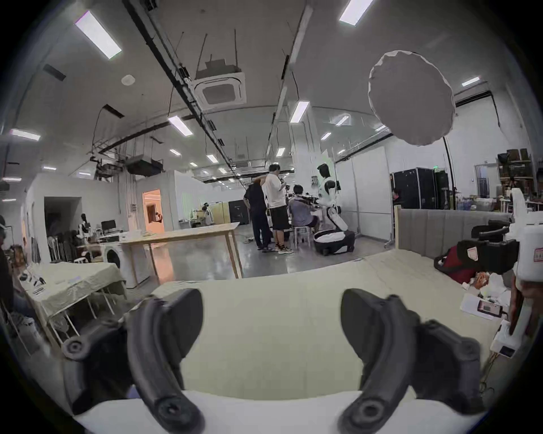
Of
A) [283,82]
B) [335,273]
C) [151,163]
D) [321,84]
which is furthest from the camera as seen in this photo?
[151,163]

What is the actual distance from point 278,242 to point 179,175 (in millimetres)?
5991

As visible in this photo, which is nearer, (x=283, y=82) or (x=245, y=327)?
(x=245, y=327)

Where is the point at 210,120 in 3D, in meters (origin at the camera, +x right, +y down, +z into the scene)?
(-2.687, -4.282, 5.903)

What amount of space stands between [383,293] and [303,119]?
22.342 feet

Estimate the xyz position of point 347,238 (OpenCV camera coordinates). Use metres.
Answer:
(1.270, 0.356, 2.490)

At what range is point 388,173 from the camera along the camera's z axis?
7.485 feet

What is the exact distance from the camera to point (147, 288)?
179.3cm

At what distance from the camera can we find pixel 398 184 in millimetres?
3498

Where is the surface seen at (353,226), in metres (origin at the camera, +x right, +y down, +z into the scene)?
(1.960, 0.205, 3.552)

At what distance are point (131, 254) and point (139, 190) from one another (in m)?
6.173

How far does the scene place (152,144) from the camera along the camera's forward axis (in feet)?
19.476

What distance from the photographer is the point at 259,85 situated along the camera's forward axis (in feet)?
13.495

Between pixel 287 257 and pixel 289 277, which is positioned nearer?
pixel 289 277

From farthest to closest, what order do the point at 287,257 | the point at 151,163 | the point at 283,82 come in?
the point at 151,163
the point at 283,82
the point at 287,257

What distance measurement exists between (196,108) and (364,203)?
15.930 feet

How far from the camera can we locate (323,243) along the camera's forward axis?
2545 millimetres

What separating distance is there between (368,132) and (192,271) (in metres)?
10.212

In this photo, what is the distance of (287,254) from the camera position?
2996 mm

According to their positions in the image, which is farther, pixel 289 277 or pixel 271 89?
pixel 271 89

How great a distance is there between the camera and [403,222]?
1.047 m

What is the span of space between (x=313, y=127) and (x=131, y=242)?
6815mm

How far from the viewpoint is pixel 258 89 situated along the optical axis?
170.99 inches
